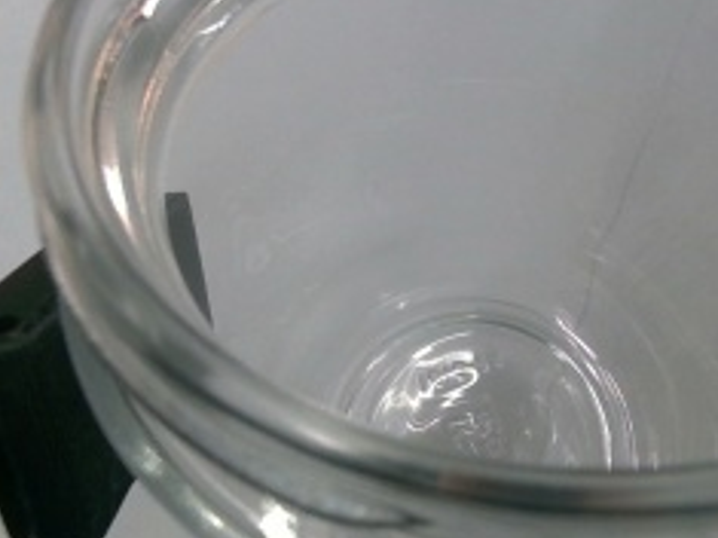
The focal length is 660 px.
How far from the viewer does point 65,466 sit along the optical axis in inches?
3.06

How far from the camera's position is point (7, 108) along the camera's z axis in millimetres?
277

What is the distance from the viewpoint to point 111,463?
8.2 cm

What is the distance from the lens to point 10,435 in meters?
0.075

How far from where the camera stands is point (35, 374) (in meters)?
0.075

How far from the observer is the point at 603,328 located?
18.9cm

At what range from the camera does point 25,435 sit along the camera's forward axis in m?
0.075

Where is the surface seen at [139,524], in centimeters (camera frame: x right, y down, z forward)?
(-5.9, 7.0, 18.7)

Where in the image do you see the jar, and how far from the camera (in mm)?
(536,301), 194 mm

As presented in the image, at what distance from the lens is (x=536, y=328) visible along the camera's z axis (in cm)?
19.2
